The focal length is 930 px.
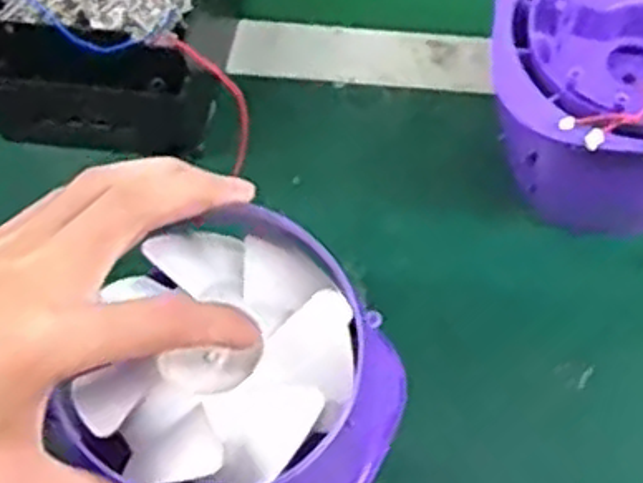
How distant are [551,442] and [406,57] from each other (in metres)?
0.235

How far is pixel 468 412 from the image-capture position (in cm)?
45.6

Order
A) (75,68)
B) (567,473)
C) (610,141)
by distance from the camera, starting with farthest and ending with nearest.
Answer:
(75,68) → (567,473) → (610,141)

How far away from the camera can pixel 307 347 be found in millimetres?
374

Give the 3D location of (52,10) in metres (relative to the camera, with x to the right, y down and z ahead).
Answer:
(-0.137, -0.118, 0.496)

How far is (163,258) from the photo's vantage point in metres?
0.395

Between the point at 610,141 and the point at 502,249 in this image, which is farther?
the point at 502,249

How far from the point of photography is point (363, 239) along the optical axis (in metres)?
0.496

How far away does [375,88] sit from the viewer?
1.734 feet

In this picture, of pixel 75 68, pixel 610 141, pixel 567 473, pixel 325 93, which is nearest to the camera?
pixel 610 141

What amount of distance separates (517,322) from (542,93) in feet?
0.399

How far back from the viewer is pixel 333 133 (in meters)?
0.517

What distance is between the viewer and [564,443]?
43.7 centimetres

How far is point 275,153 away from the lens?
1.671ft

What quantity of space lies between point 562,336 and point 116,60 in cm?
26.0

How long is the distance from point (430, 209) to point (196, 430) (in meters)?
0.194

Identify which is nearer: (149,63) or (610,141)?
(610,141)

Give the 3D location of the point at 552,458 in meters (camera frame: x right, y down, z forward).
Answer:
(0.110, 0.104, 0.435)

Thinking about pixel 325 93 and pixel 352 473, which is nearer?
pixel 352 473

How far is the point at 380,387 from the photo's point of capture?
1.425 ft

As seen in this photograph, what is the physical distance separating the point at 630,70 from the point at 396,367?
187 millimetres

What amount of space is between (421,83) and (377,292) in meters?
0.128

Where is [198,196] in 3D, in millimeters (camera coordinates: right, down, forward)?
(-44, -16, 342)
